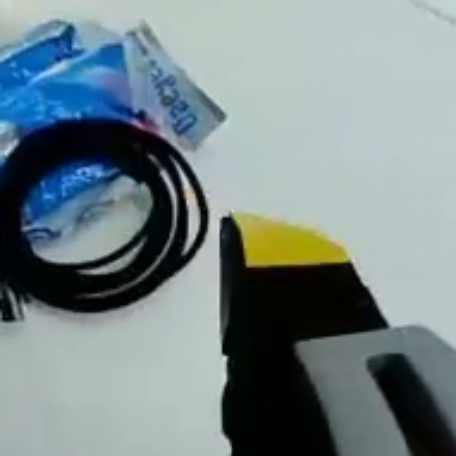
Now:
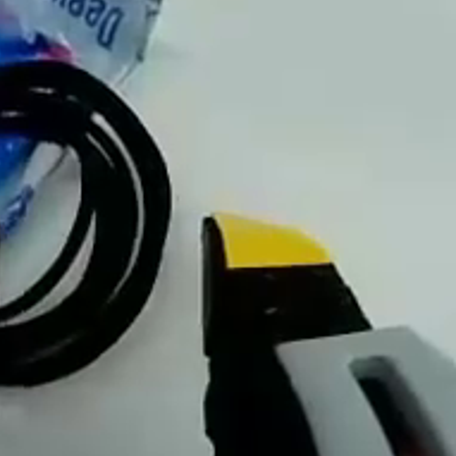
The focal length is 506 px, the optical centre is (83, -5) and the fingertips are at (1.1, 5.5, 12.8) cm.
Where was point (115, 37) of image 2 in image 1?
[187, 131]
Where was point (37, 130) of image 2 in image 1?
[122, 167]
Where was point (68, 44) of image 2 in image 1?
[158, 123]
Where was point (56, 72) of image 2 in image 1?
[146, 137]
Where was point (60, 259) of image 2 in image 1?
[125, 247]
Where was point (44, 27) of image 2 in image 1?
[147, 107]
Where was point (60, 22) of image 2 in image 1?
[156, 107]
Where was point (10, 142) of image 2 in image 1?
[105, 169]
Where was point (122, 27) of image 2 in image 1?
[194, 128]
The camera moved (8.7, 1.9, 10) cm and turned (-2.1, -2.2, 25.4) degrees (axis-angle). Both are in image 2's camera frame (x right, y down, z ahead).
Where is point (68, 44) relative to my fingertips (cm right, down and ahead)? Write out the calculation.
In image 1: (158, 123)
Lens distortion: small
Without the rotation = (158, 123) rotated by (2.1, 2.2, -25.4) degrees = (221, 56)
Parallax in x = 221 − 68 = 153 px
Pixels from centre = 221 − 83 = 138 px
Depth = (focal length × move right − pixels from centre × move ahead) ÷ parallax = (506 × 8.7 − 138 × 10) ÷ 153 = (4402.2 − 1380) ÷ 153 = 3022.2 ÷ 153 = 19.8 cm
Right of the camera = (x − centre x) × depth ÷ focal length = (68 − 83) × 19.8 ÷ 506 = -0.6 cm
Down from the camera = (y − centre y) × depth ÷ focal length = (44 − (-5)) × 19.8 ÷ 506 = 1.9 cm
Offset = (right, down, depth) − fingertips = (-0.6, 1.9, 19.8) − (1.1, 5.5, 12.8) = (-1.7, -3.6, 7.0) cm
Is that point where the fingertips would close? no
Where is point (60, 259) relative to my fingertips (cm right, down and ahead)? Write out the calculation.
In image 1: (125, 247)
Lens distortion: too large to triangulate
Depth by eye ≈ 13.8 cm
Right of the camera ≈ -0.7 cm
Down from the camera ≈ 8.0 cm
Offset = (right, down, depth) − fingertips = (-0.7, 8.0, 13.8) − (1.1, 5.5, 12.8) = (-1.8, 2.5, 1.0) cm
Is that point where the fingertips would close? no
